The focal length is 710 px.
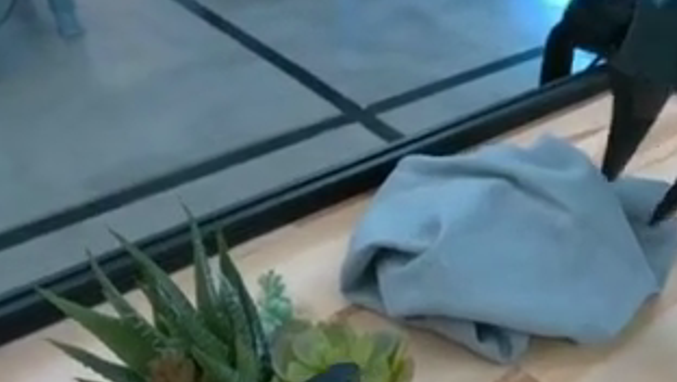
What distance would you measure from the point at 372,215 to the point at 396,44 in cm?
260.0

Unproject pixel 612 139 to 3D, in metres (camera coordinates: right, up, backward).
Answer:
(0.176, 0.034, -0.434)

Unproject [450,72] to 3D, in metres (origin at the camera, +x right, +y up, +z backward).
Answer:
(0.438, 0.454, -2.742)

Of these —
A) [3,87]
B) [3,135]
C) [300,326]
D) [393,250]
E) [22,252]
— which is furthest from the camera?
[3,87]

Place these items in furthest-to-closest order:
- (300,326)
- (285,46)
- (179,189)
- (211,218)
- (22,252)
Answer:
(285,46) → (179,189) → (22,252) → (211,218) → (300,326)

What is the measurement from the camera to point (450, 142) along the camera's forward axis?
0.582 m

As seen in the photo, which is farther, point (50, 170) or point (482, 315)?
point (50, 170)

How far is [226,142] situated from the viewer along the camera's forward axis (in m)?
2.352

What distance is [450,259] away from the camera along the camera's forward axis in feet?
1.284

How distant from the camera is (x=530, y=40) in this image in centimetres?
299.1

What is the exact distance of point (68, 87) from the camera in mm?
2702

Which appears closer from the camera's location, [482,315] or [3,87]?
[482,315]

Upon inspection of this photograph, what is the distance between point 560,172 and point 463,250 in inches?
3.87

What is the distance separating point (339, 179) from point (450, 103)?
6.779ft

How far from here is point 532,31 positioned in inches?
120.43

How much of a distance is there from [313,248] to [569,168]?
180mm

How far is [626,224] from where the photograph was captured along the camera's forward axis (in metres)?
0.408

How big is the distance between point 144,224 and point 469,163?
165.8cm

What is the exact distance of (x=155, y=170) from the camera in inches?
87.93

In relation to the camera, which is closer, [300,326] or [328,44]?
[300,326]

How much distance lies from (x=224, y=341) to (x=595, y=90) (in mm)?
508

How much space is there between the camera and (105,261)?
459 mm

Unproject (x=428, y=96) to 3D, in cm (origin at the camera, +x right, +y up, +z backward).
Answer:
(33.3, 33.9, -257.4)
